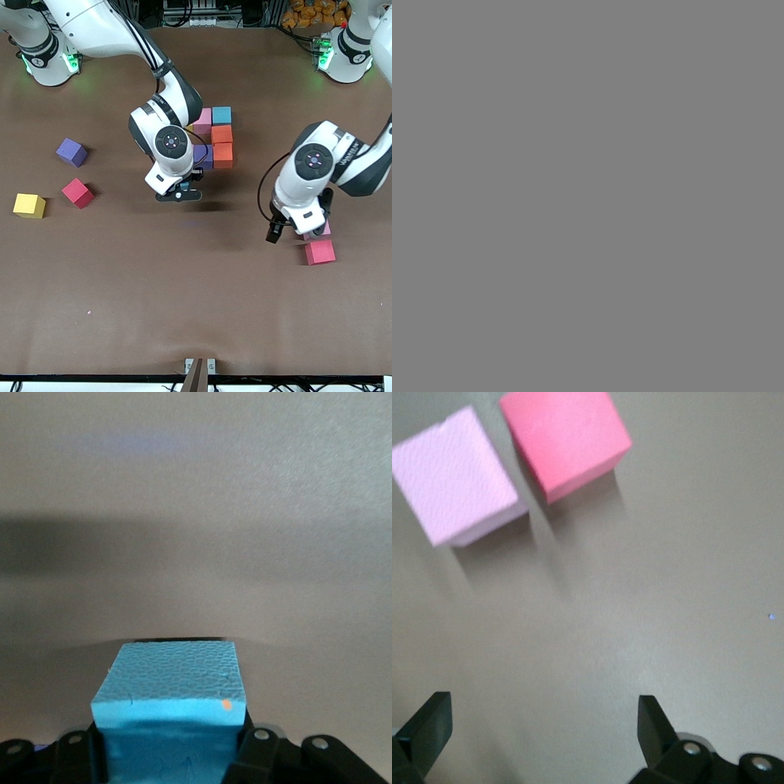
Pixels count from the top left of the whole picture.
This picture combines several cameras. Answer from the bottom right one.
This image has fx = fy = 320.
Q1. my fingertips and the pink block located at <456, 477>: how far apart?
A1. Something like 14.2 cm.

